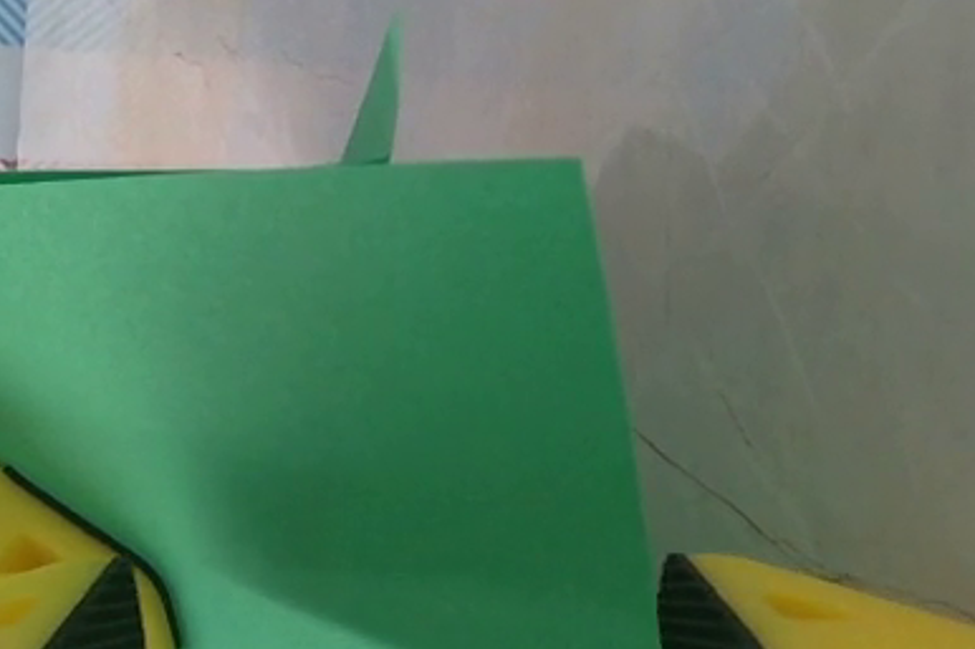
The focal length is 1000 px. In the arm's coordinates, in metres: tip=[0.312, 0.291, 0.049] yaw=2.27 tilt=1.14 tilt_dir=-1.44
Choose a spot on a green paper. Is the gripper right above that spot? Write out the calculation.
Green paper: at (324, 387)
Going straight down, the gripper lands at: (398, 607)
Gap right in the image ~ 0.011 m (measured parallel to the ground, though from here the point appears left of the landing spot)
Gap up in the image ~ 0.022 m
Image right, in the arm's axes = (cos(yaw), sin(yaw)) = (cos(2.27), sin(2.27)) = (-0.644, 0.765)
Image up, in the arm's axes = (-sin(yaw), cos(yaw)) = (-0.765, -0.644)
Move = gap right * image right + gap up * image up = 0.011 * (-0.644, 0.765) + 0.022 * (-0.765, -0.644) = (-0.024, -0.006) m
New position = tip + move = (0.312, 0.291) + (-0.024, -0.006) = (0.288, 0.285) m
Distance to move = sqrt((-0.024)**2 + (-0.006)**2) = 0.025 m
Lined up (within 0.02 m)? 0.025 >= 0.02, so no
